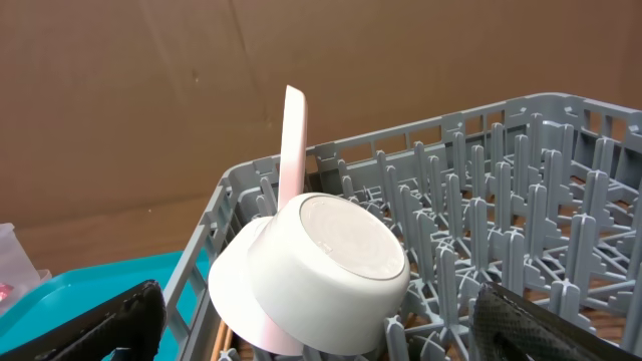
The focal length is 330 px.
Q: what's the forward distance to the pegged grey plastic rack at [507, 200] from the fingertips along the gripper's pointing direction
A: 22.7 cm along the approach axis.
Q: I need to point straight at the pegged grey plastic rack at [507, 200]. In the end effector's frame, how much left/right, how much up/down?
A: It's 19.5 cm right and 8.9 cm down.
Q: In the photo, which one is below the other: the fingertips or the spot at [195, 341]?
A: The spot at [195, 341] appears below the fingertips in the photo.
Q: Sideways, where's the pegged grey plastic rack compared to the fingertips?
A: Estimate: 19.5 cm right.
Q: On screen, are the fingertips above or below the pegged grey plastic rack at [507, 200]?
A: The fingertips appear below the pegged grey plastic rack at [507, 200] in the image.
